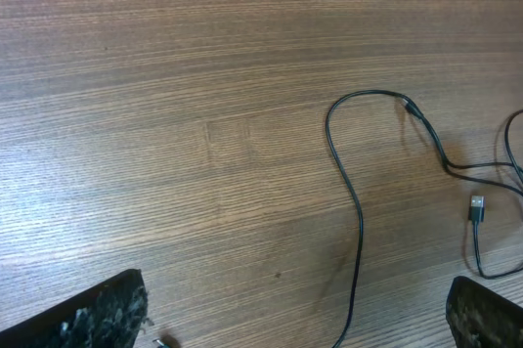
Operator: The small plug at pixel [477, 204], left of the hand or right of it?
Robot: Right.
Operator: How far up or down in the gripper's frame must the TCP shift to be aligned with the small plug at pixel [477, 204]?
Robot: 11.4 cm down.
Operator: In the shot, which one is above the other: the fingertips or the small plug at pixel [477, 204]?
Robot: The small plug at pixel [477, 204].
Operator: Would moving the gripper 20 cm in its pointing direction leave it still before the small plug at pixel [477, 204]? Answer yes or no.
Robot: Yes.
